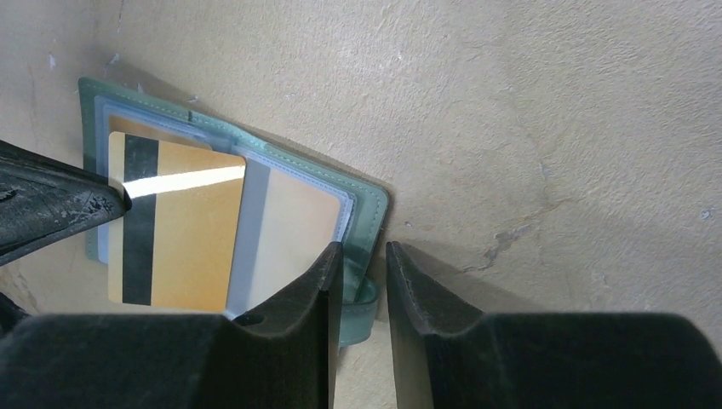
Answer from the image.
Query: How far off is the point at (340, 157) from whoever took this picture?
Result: 151mm
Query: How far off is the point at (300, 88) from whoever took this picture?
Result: 149mm
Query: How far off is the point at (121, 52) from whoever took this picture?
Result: 184mm
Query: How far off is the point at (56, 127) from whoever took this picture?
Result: 223mm
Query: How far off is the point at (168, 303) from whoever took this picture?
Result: 182mm
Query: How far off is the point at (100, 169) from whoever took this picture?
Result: 182mm
